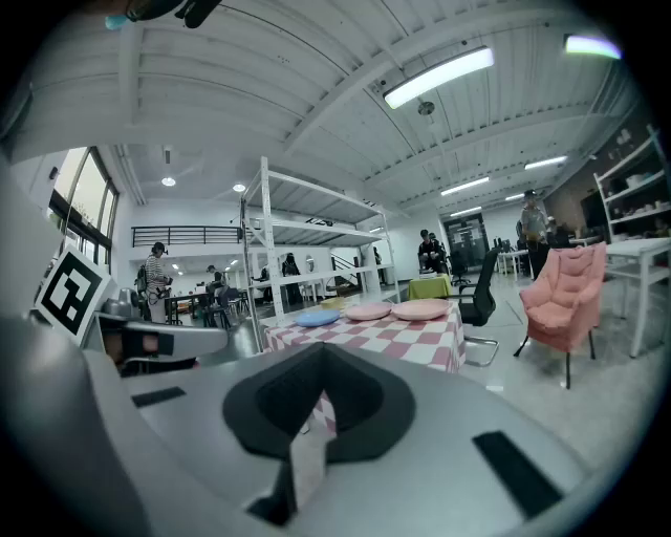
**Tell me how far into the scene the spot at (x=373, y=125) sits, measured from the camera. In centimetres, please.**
169.0 cm from the camera.

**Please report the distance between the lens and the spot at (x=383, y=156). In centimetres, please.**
It's roughly 238.3 cm from the lens.

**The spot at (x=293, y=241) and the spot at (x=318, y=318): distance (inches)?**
About 44.5 in.

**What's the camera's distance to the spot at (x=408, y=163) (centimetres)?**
Approximately 243.0 cm.

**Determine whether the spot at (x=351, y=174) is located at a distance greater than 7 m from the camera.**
No

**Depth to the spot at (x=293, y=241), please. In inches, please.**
Looks like 69.4 in.

